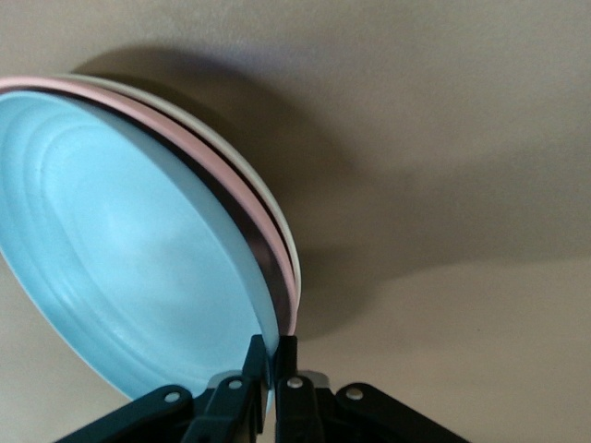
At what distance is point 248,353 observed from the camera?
5.55 inches

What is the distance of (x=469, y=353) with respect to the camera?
0.229 metres

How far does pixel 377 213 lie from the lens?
18.9cm

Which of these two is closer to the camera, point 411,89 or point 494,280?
point 411,89

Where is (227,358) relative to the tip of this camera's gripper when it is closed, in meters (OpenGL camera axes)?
(-0.027, -0.014, -0.029)

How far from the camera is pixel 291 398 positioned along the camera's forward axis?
10.8 cm

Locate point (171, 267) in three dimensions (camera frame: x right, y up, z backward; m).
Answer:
(-0.063, -0.022, -0.179)

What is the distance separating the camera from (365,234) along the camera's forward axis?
19.8 centimetres

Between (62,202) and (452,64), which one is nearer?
(452,64)

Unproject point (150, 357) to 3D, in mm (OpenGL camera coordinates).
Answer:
(-89, -81, -214)

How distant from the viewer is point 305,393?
0.110m

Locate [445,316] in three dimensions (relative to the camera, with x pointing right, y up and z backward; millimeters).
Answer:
(90, -57, -217)

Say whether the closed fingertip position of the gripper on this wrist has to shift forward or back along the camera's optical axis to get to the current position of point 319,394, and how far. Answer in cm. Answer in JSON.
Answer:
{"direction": "back", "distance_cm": 4.5}

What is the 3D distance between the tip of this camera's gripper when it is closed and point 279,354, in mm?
24

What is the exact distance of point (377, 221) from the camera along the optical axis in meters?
0.192

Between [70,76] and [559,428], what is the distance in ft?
1.161

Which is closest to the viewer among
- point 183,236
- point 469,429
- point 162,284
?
point 183,236

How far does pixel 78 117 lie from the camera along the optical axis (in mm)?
136

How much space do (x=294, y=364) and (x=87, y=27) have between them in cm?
17.8

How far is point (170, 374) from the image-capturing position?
212 millimetres

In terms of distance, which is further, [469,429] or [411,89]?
[469,429]

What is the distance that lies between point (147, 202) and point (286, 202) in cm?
7.1

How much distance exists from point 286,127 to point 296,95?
0.016 metres

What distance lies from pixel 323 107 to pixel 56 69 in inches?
5.47

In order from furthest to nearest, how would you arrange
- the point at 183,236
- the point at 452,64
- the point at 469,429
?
the point at 469,429 → the point at 183,236 → the point at 452,64

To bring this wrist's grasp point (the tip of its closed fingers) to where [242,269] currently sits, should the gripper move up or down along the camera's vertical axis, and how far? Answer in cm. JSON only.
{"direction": "up", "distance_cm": 4.3}

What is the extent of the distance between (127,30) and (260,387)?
0.165m
